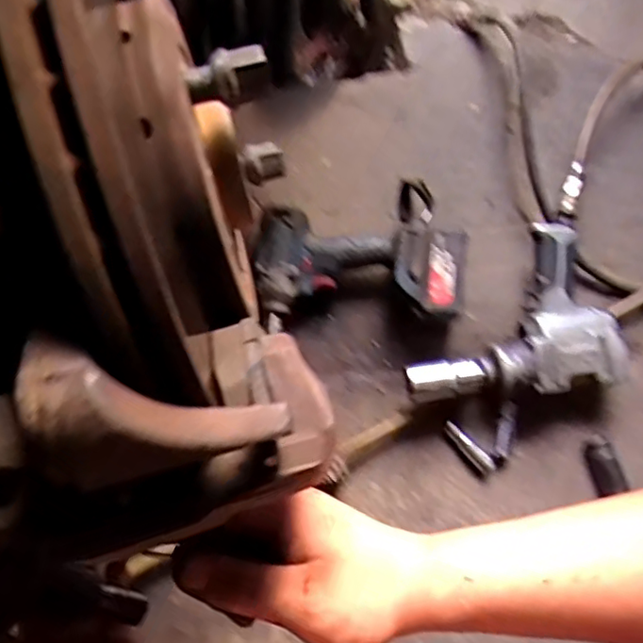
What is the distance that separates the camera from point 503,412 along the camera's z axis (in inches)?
27.11

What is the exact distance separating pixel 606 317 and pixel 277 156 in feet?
1.739

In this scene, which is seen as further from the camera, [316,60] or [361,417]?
[316,60]

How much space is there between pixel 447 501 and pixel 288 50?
0.861 m

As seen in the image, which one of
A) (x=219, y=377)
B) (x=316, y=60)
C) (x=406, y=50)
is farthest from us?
(x=316, y=60)

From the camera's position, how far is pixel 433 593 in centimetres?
31.7

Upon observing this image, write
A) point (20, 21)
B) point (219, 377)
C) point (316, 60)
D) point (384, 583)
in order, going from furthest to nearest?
1. point (316, 60)
2. point (384, 583)
3. point (219, 377)
4. point (20, 21)

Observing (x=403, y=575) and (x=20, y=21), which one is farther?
(x=403, y=575)

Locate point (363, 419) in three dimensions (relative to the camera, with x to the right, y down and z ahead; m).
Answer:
(0.048, 0.112, 0.704)

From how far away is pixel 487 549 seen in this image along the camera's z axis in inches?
13.51

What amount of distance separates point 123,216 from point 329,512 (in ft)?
0.729

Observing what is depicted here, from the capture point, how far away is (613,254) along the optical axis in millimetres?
796

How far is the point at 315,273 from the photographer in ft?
2.307

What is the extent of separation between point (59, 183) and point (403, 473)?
600mm

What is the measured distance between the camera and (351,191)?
78.6 cm

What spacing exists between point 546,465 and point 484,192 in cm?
34.6

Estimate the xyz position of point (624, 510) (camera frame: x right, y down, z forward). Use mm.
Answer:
(170, 106, 346)

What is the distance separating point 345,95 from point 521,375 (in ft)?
1.450

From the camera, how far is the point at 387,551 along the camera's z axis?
12.84 inches

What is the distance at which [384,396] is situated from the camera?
71.6 centimetres

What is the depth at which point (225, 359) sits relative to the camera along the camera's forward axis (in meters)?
0.219

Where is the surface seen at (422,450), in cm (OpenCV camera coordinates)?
(11.6, 14.7, 70.5)

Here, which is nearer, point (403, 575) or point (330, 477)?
point (403, 575)
